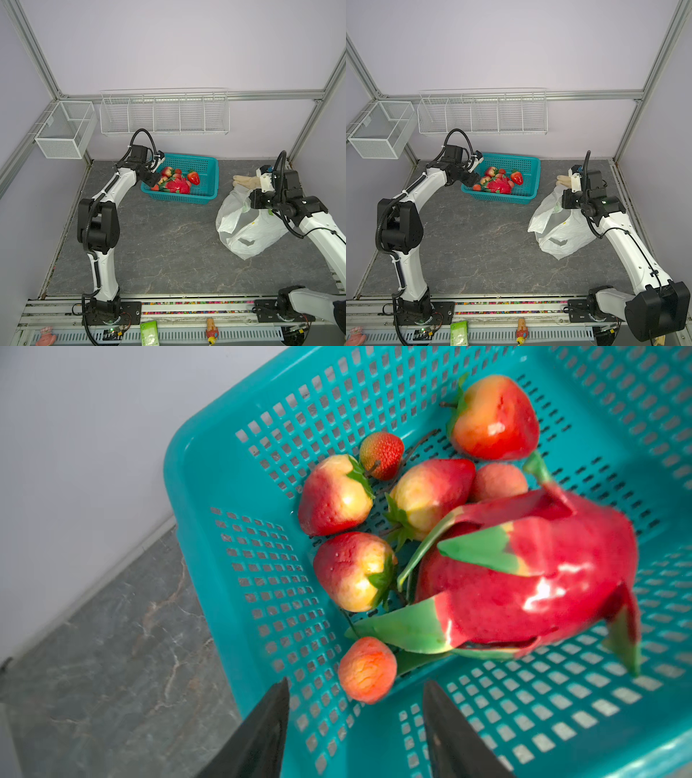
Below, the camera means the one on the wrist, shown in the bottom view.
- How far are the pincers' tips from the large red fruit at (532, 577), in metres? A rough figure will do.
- 0.10 metres
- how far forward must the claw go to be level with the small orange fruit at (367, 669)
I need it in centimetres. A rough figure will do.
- 5 centimetres
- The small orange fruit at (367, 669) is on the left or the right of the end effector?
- right
